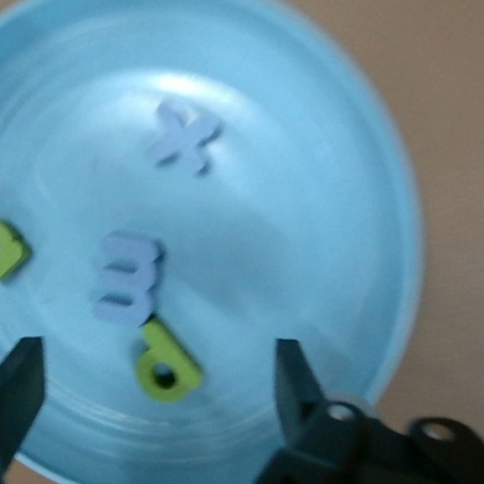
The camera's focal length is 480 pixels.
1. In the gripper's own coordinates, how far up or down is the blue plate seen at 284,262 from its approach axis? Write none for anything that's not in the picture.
3.4 cm up
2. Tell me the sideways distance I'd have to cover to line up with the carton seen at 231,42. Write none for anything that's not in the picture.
none
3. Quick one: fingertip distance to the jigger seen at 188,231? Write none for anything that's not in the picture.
none
